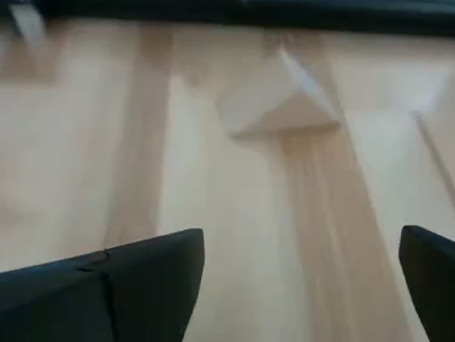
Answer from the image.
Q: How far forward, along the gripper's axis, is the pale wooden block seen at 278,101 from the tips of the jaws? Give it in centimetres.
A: 9.9 centimetres
